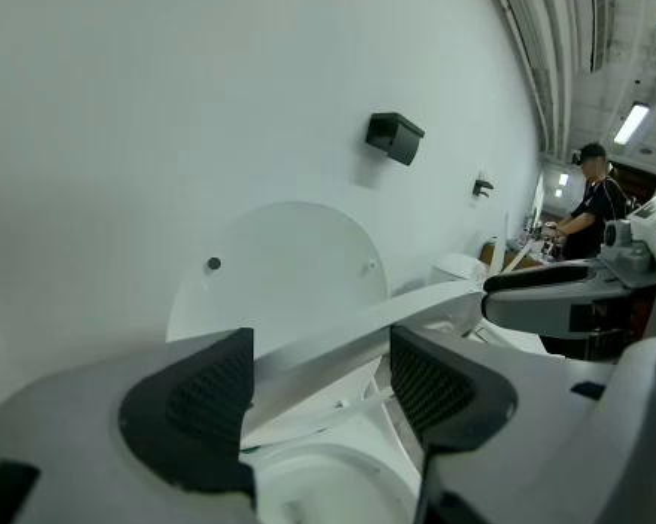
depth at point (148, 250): 16.9 in
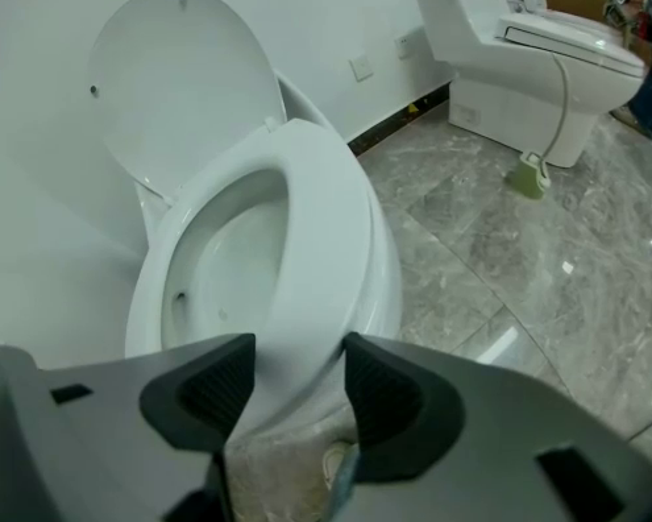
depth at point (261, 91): 10.1 in
